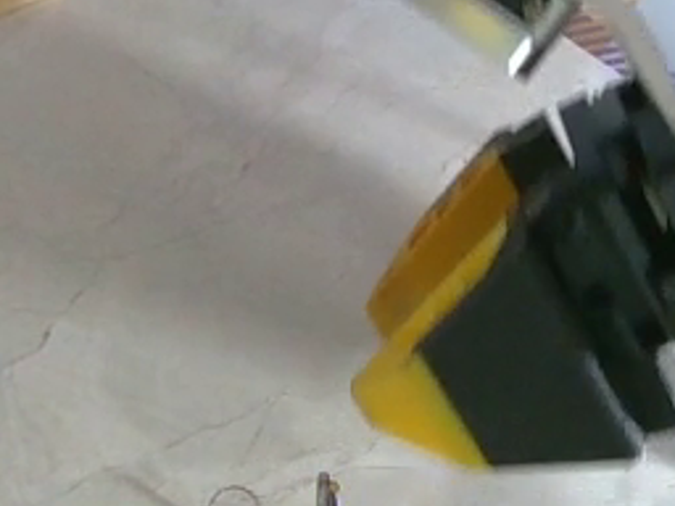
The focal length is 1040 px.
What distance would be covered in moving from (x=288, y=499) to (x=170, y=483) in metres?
0.042

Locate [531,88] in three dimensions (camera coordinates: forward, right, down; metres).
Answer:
(0.624, 0.116, -0.099)

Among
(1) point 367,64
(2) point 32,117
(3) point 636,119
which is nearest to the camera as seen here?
(3) point 636,119

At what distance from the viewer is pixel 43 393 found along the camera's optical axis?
35.1cm

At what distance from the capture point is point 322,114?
526 millimetres

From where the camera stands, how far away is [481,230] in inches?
11.38

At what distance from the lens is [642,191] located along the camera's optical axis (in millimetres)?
226

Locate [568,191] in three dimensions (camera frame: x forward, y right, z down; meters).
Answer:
(0.227, 0.050, -0.014)

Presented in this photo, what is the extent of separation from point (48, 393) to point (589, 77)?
43.8 cm

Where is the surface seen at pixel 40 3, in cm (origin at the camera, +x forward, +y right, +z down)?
(50.1, -14.5, -12.2)

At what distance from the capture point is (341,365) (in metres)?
0.412

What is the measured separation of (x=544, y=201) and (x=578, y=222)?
1.0 cm

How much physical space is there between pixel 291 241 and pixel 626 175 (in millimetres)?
238

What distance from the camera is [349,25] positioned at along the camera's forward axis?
599 mm

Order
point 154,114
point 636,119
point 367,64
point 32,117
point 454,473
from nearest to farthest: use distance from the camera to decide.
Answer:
point 636,119 < point 454,473 < point 32,117 < point 154,114 < point 367,64

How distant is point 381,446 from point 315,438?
0.088 ft

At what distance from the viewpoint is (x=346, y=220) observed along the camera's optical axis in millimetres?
476

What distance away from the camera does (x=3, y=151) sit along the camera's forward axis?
0.422 meters

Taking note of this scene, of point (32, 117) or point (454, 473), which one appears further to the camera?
point (32, 117)

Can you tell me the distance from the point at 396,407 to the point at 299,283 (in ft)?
0.626

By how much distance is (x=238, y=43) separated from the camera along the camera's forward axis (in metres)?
0.542

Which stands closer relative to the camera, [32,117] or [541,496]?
[541,496]
